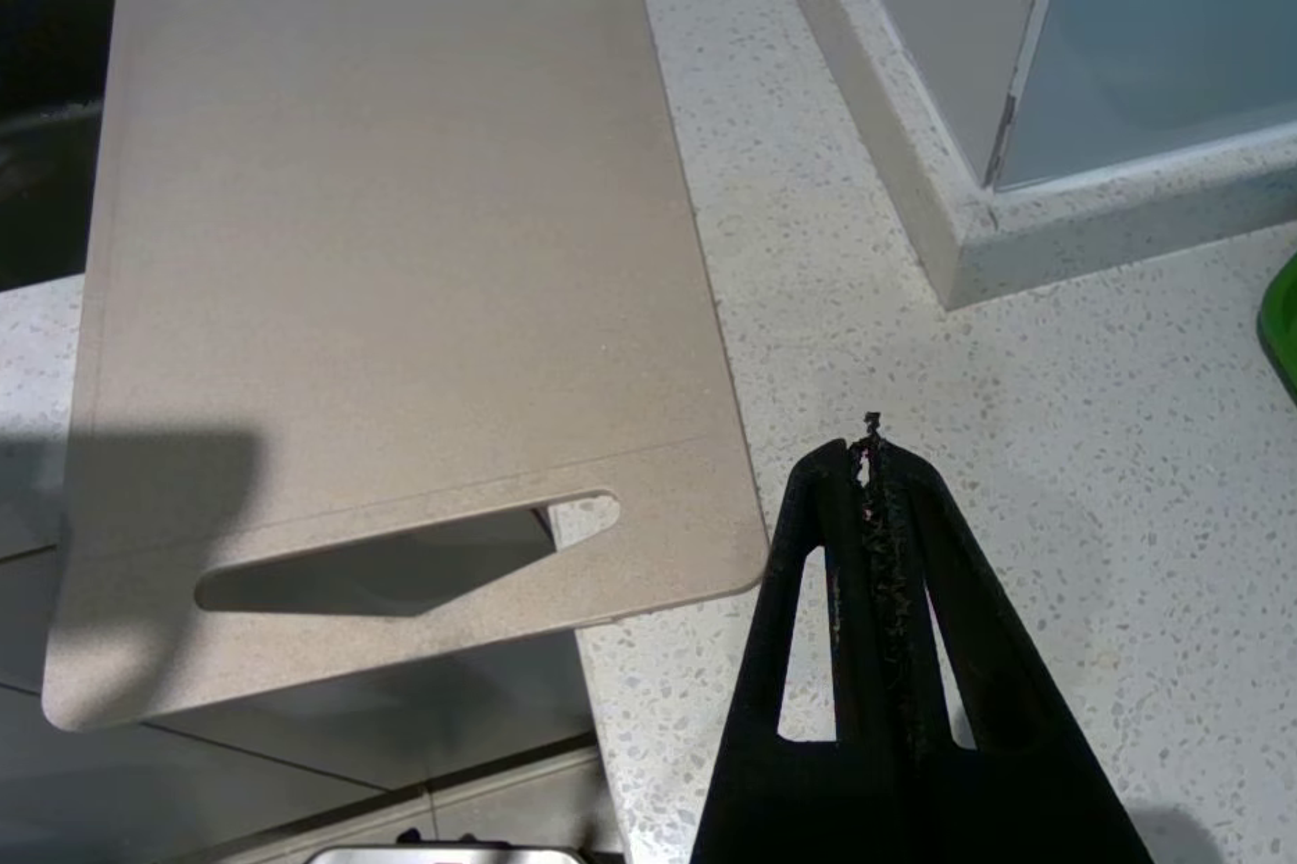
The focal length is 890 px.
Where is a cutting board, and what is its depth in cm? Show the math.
Location: (400, 349)
Edges: (78, 371), (697, 244)
Size in the image = sqrt((697 - 78)**2 + (371 - 244)**2) = 632 px
Physical size ~ 24.5 cm
Depth = focal length * physical size / size in the image = 890 * 24.5 / 632 = 34.5 cm
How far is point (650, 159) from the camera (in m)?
0.389
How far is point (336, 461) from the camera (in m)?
0.325
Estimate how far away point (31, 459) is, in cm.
33.3
